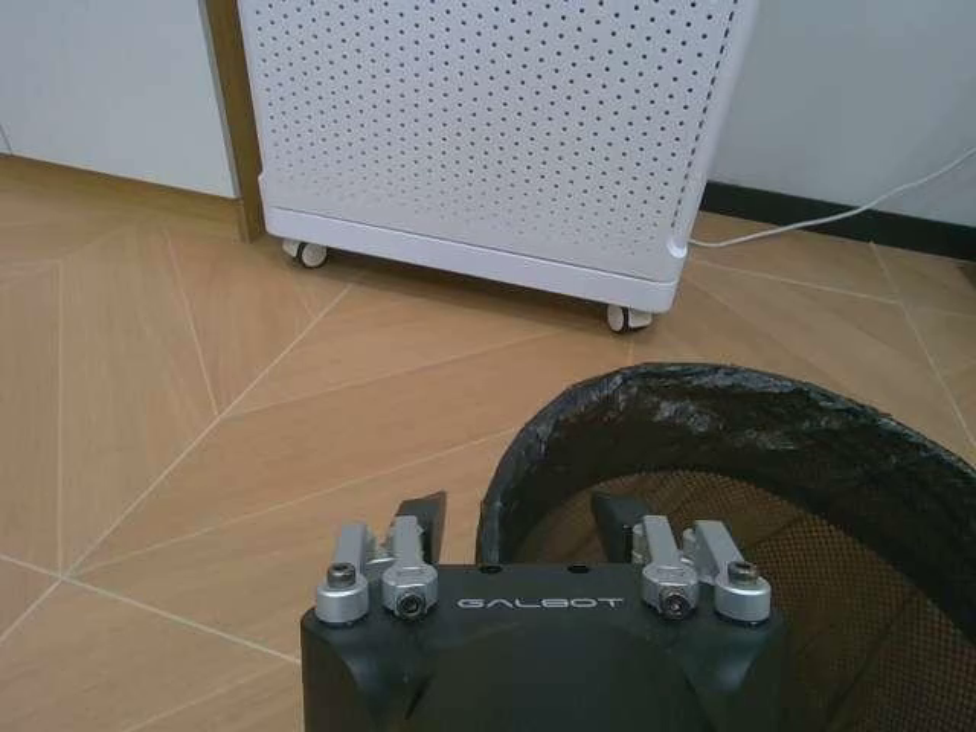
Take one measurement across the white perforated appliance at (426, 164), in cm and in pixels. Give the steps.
True size ~ 53.9 cm
Edge pixels: (263, 164), (706, 164)
Size in pixels = 706 - 263 = 443 px
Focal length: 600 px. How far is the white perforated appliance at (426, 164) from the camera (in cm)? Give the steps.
Depth = focal length * true size / size in pixels = 600 * 53.9 / 443 = 73.0 cm
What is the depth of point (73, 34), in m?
0.780
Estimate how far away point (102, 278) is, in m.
0.803
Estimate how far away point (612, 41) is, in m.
0.584
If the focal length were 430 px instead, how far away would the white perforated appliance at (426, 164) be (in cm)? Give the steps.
Depth = focal length * true size / size in pixels = 430 * 53.9 / 443 = 52.3 cm
